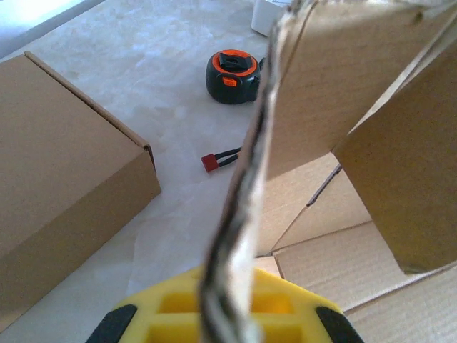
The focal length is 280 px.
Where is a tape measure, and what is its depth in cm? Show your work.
Location: (232, 69)
Edge pixels: (230, 103), (235, 50)
Span in pixels = √((235 − 230)² + (103 − 50)²) = 53 px
Physical span ≈ 5.5 cm
Depth = focal length × physical span ÷ span in pixels = 280 × 5.5 ÷ 53 = 29.1 cm
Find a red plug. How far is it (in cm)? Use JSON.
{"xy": [210, 162], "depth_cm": 23.8}
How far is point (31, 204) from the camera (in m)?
0.159
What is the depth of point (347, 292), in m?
0.185
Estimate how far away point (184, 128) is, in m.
0.270
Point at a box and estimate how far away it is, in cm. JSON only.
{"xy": [78, 173], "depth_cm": 17.3}
